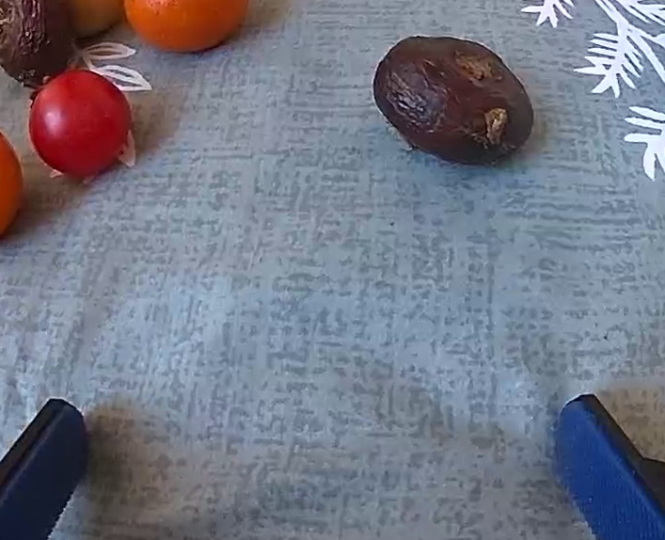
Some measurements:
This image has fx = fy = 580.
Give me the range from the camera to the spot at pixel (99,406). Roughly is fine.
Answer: about 113 millimetres
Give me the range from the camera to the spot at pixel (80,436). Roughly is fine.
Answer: about 104 millimetres
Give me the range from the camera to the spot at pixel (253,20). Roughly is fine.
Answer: about 180 millimetres
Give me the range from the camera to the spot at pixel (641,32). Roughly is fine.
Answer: about 172 millimetres
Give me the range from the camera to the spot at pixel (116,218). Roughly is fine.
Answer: about 140 millimetres
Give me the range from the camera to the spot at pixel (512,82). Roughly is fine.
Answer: about 135 millimetres
